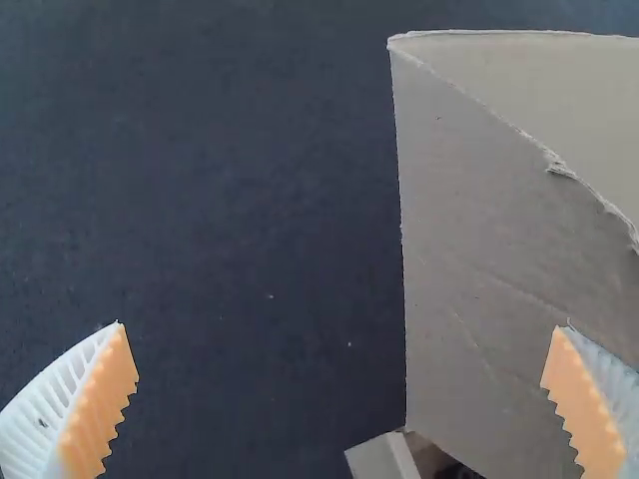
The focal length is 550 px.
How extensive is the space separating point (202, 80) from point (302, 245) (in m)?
0.139

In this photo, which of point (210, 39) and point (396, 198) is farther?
point (210, 39)

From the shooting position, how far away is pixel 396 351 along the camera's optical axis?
28.6 centimetres

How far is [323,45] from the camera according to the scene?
37.9 cm

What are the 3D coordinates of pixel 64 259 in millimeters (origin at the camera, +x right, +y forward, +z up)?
(-156, 271, -6)

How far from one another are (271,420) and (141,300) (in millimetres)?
92

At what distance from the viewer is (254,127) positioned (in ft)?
1.094

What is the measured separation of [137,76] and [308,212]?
0.157 meters

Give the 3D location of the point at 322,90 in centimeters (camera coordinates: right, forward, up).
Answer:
(-1.4, 35.7, 10.7)

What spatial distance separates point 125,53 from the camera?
345 millimetres

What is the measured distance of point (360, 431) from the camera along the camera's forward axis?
26.3cm

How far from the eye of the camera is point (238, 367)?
26.6cm

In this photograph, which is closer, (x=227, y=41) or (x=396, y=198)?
(x=396, y=198)

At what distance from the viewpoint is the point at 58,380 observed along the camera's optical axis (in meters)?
0.098

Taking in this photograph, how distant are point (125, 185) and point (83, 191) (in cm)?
2.7

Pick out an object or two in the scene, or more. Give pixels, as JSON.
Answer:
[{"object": "lid", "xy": [509, 259]}]

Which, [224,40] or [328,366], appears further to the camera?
[224,40]

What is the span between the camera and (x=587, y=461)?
94mm
